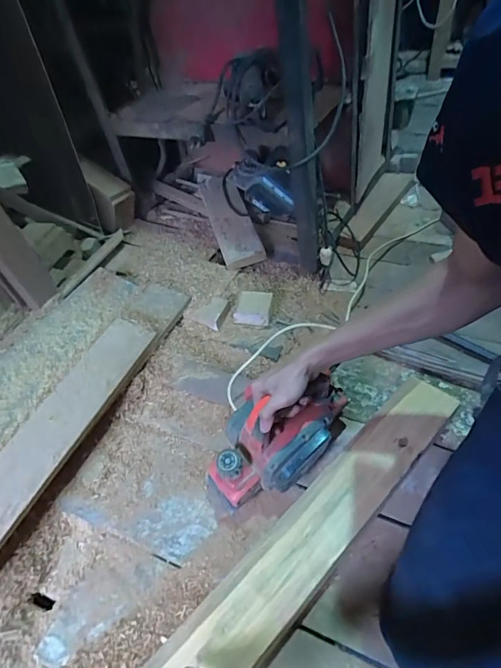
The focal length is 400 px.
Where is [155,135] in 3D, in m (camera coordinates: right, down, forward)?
(-0.232, -0.484, 0.968)

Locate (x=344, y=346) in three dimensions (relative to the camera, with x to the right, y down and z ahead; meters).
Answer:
(0.128, 0.017, 0.541)

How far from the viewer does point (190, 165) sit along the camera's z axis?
125.0 centimetres

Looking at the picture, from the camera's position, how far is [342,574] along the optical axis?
0.606 metres

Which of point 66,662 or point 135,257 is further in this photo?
point 135,257

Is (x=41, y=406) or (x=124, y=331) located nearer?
(x=41, y=406)

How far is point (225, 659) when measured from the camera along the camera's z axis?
0.492 metres

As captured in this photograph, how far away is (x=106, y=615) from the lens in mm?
586

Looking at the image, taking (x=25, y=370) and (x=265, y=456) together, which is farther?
(x=25, y=370)

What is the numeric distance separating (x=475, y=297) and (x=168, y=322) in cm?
60.9

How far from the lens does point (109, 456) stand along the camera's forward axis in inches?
29.79

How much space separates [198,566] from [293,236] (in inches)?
32.15

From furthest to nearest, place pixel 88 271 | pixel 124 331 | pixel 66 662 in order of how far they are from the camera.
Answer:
pixel 88 271 > pixel 124 331 > pixel 66 662

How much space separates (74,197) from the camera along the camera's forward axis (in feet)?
3.527

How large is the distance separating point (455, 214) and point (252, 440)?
0.399 m

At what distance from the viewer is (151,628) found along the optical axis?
57.0cm

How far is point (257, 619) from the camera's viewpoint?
1.690ft

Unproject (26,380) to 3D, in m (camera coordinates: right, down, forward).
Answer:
(-0.443, 0.093, 0.788)

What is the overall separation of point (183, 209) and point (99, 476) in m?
0.795

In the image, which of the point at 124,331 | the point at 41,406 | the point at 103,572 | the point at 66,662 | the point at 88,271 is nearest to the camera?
the point at 66,662

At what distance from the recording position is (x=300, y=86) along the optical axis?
28.76 inches

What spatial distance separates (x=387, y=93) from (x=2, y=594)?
4.636 feet

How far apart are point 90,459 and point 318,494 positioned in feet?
1.417
